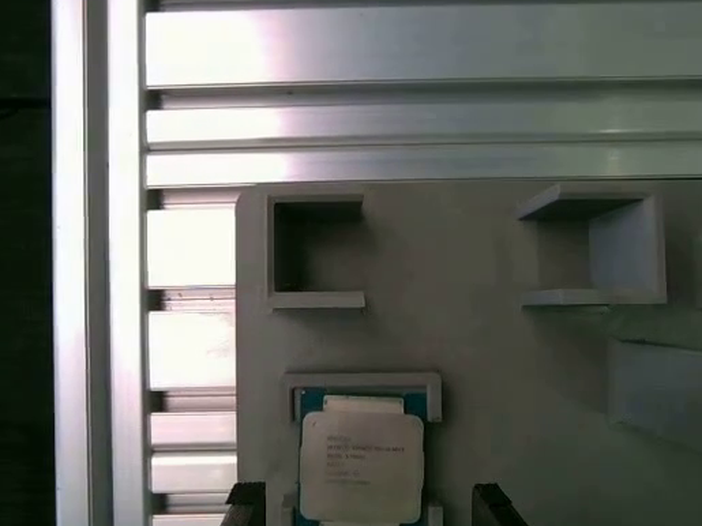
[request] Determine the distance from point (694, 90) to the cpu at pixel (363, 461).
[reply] About 7.7 inches.
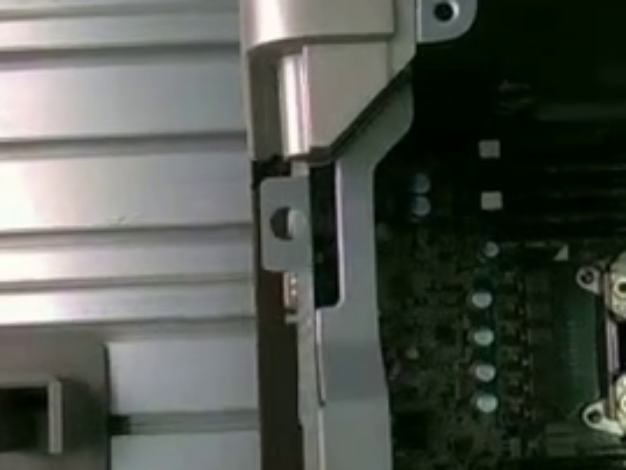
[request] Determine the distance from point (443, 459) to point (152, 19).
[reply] About 8.8 inches.
